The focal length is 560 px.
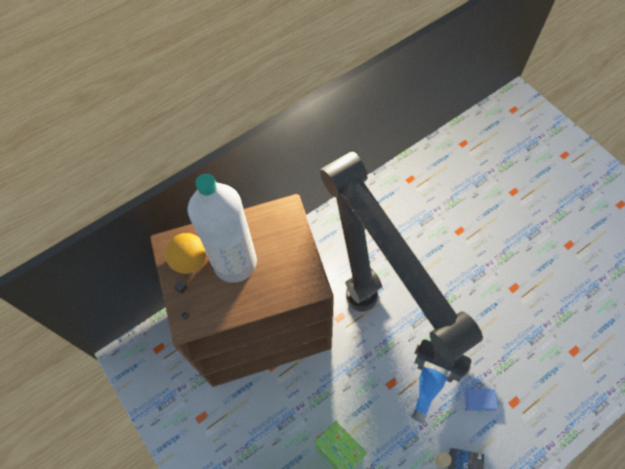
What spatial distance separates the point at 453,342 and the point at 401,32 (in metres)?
2.34

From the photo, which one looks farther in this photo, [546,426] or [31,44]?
[31,44]

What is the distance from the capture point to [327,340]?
57.35 inches

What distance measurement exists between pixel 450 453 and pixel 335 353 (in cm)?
36.7

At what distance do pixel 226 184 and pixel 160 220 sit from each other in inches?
6.46

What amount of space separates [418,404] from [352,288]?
0.32m

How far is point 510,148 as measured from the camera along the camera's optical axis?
5.684 feet

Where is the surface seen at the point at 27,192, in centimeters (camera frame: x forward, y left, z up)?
(257.9, 131.5, 19.2)

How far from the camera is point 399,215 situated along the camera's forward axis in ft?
5.37

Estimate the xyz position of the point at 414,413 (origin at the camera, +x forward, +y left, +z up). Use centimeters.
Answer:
(126.0, -23.0, -40.5)

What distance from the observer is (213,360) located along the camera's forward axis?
1.32 metres

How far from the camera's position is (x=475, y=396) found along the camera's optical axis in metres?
1.38

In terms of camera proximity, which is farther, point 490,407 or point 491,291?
point 491,291

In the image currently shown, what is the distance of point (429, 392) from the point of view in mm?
1270

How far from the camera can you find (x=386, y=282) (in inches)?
60.83

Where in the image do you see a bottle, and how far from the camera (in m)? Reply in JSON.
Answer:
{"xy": [222, 229], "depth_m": 0.907}

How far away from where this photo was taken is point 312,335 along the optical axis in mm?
1340

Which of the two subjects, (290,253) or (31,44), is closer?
(290,253)
